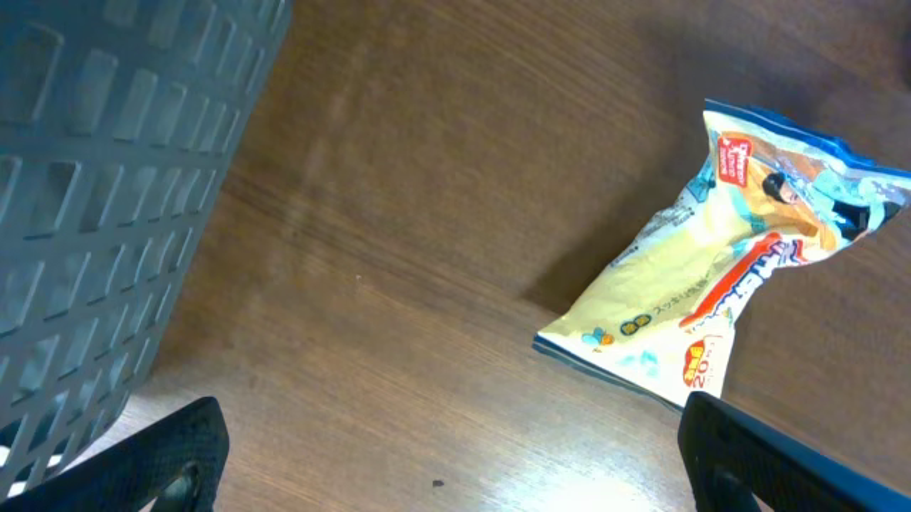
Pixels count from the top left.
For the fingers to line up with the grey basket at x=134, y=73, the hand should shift 0.110 m left.
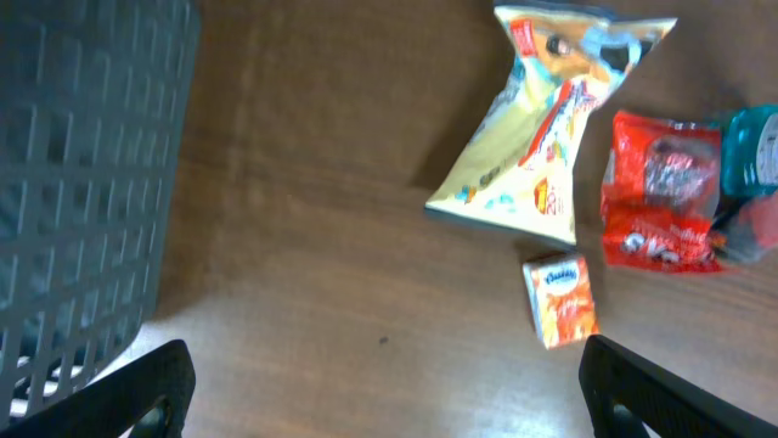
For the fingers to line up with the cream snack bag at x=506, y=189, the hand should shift 0.093 m right.
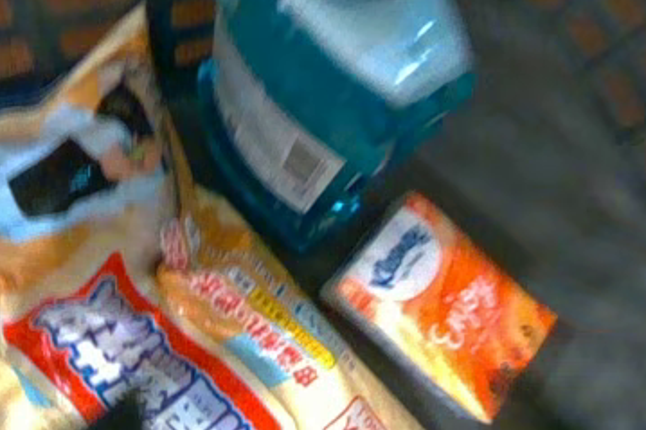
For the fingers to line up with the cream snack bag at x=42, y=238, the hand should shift 0.078 m left.
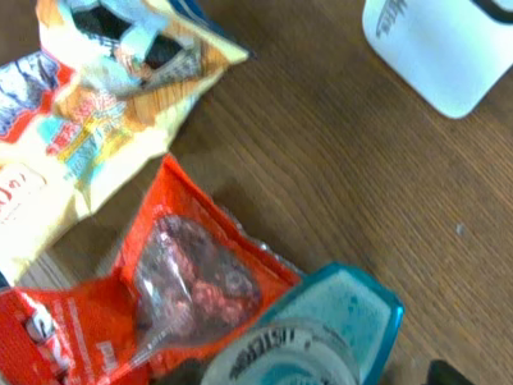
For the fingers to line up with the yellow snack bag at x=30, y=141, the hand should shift 0.158 m left.
